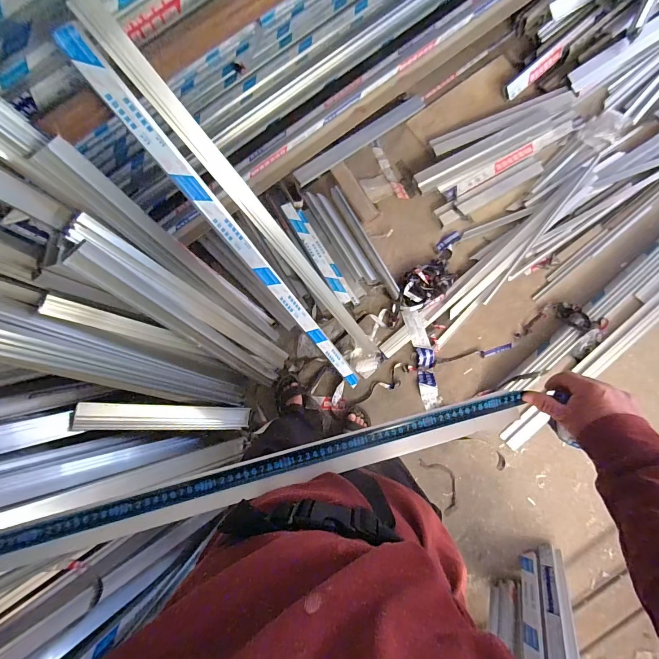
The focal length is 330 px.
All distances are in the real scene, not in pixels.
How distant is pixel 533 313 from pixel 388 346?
0.543 meters

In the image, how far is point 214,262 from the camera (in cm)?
134.9

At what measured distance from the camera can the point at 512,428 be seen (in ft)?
3.870

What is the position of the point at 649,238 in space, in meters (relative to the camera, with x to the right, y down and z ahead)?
(1.144, -0.325, 1.185)

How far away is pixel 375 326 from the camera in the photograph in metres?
1.284

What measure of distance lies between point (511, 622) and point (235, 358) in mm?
1169

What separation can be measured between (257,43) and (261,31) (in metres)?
0.054

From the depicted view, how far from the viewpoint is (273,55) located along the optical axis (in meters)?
1.354

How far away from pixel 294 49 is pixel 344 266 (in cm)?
94.1

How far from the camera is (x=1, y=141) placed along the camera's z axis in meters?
0.568

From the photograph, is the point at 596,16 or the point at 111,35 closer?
the point at 111,35

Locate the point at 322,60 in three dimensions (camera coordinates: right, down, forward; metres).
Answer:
(-0.030, -1.107, 1.363)

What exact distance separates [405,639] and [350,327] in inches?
39.71

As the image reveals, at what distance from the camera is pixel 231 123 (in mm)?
1382

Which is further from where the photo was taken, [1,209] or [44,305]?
[44,305]

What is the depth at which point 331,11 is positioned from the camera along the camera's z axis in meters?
1.358

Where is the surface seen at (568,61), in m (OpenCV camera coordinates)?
(0.943, -1.054, 1.303)

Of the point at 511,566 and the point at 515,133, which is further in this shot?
the point at 515,133

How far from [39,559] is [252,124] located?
155.8 centimetres

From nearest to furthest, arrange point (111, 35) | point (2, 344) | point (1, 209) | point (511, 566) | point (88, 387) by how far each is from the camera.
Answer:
1. point (111, 35)
2. point (1, 209)
3. point (2, 344)
4. point (88, 387)
5. point (511, 566)

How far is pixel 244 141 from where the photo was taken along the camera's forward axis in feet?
4.394

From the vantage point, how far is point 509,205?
4.241ft

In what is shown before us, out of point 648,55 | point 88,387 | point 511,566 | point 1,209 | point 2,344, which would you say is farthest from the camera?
point 648,55
